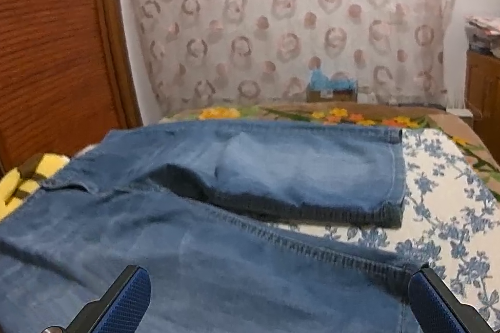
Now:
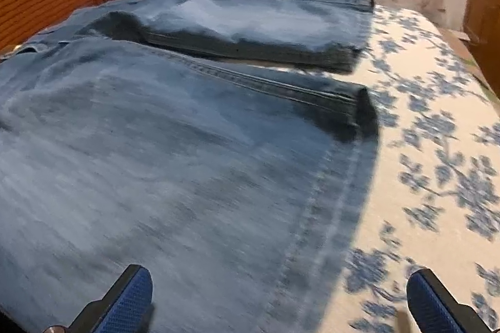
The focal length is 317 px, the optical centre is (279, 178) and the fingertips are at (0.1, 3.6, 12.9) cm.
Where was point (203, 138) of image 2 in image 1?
[297, 315]
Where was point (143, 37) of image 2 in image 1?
[207, 196]
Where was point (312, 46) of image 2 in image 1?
[366, 207]
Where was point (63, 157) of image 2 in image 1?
[161, 328]
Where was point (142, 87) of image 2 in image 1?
[231, 266]
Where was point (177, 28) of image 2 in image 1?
[240, 190]
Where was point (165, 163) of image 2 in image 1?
out of view
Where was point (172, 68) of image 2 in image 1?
[249, 240]
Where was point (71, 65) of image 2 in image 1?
[139, 224]
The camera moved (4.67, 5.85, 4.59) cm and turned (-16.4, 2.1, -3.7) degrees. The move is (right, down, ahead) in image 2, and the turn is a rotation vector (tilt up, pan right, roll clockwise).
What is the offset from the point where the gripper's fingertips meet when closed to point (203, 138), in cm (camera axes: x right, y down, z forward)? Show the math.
In image 1: (297, 315)
Lens distortion: too large to triangulate
Depth ~ 18.2 cm
Right of the camera ~ -4.5 cm
Down from the camera ~ -2.4 cm
From the fingertips = (right, down, depth) - fingertips = (-4.5, -2.4, 18.2) - (0.1, 3.6, 12.9) = (-4.6, -6.0, 5.3) cm
Would closing now pinch that exact spot? no
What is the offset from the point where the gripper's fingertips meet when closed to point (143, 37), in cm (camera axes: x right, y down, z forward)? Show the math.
In image 1: (207, 196)
Lens distortion: too large to triangulate
Depth ~ 26.4 cm
Right of the camera ~ -13.1 cm
Down from the camera ~ -13.7 cm
From the fingertips = (right, down, depth) - fingertips = (-13.1, -13.7, 26.4) - (0.1, 3.6, 12.9) = (-13.2, -17.3, 13.5) cm
Would closing now pinch that exact spot? no
